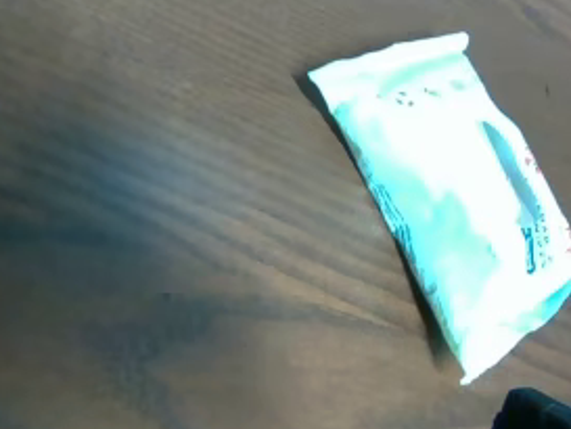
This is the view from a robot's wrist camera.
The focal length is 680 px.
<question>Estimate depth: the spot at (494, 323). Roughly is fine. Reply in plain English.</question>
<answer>The camera is separated from the spot at (494, 323) by 25 centimeters.</answer>
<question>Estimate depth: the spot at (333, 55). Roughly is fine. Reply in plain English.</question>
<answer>The camera is separated from the spot at (333, 55) by 28 centimeters.</answer>
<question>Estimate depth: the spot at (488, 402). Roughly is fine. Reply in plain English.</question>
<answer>The camera is separated from the spot at (488, 402) by 27 centimeters.</answer>
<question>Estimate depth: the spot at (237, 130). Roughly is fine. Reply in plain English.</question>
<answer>The camera is separated from the spot at (237, 130) by 25 centimeters.</answer>
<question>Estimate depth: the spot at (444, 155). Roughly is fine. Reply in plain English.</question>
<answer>The camera is separated from the spot at (444, 155) by 26 centimeters.</answer>
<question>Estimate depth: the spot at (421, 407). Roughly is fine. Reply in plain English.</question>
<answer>The camera is separated from the spot at (421, 407) by 25 centimeters.</answer>
